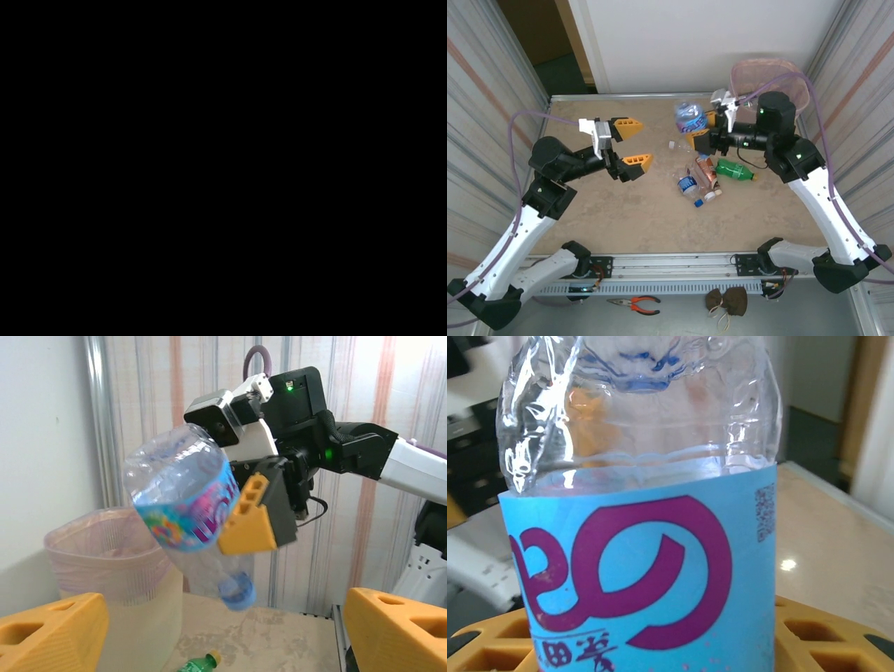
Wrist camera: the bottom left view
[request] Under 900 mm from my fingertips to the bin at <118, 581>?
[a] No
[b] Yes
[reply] [b] Yes
